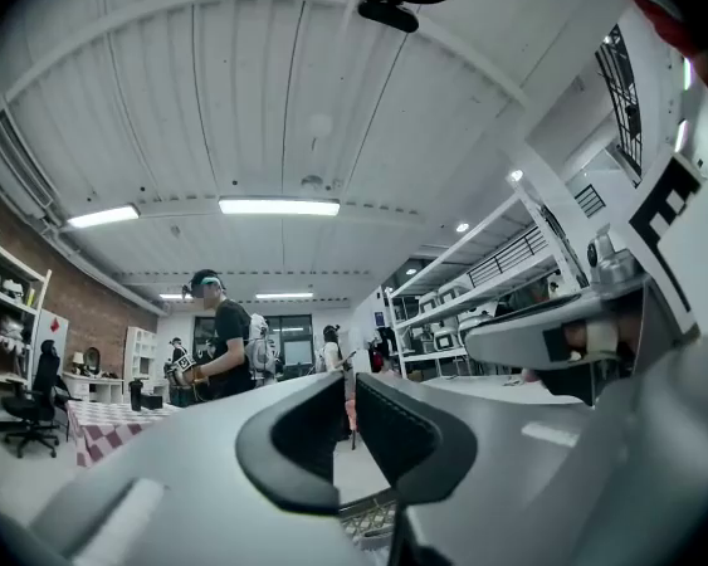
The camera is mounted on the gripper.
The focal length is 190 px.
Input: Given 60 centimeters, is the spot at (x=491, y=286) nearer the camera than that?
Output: no
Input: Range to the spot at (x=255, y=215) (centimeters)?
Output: 216.1 centimeters
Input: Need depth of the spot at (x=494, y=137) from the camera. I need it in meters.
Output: 1.415 meters
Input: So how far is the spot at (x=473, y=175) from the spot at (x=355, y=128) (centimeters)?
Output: 144.2 centimeters
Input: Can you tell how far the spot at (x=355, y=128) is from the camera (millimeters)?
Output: 1403 millimeters
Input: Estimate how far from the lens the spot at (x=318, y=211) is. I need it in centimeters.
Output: 180.9 centimeters
